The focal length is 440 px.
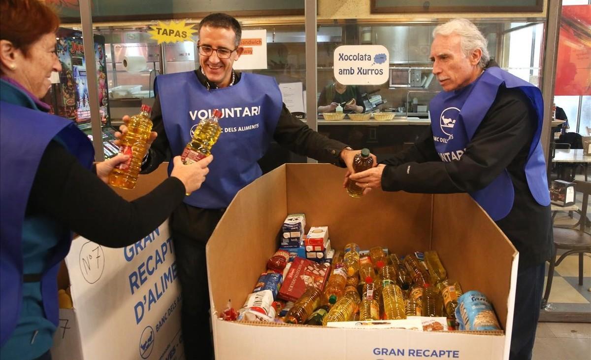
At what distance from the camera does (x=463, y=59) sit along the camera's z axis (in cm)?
173

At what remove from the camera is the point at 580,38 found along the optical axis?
2770mm

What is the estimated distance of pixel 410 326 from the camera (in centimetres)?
122

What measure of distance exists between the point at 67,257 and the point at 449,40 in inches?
60.3

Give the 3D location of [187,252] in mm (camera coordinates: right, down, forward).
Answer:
(-444, 299, 1830)

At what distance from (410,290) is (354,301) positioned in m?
0.27

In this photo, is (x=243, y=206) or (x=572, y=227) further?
(x=572, y=227)

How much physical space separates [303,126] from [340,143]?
0.19 m

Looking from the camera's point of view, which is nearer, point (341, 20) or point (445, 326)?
point (445, 326)

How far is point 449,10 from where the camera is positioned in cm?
312

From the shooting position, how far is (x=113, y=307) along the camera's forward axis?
54.1 inches

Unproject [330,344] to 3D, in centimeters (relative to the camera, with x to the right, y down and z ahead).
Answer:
(9, 40, 109)

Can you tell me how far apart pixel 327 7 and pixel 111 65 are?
1.65 meters

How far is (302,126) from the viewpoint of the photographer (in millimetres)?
2072

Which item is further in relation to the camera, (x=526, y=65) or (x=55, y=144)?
(x=526, y=65)

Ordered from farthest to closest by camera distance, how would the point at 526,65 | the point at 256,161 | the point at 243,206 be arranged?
the point at 526,65, the point at 256,161, the point at 243,206

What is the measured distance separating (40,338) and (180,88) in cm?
109

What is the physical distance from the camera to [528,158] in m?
1.66

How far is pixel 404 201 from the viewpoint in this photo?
232 cm

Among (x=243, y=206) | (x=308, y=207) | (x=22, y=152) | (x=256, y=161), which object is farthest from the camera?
(x=308, y=207)

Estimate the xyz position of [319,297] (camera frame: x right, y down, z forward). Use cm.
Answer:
(11, 51, 193)

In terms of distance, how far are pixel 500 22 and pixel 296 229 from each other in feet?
7.06

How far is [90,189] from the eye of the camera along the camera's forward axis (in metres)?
0.93
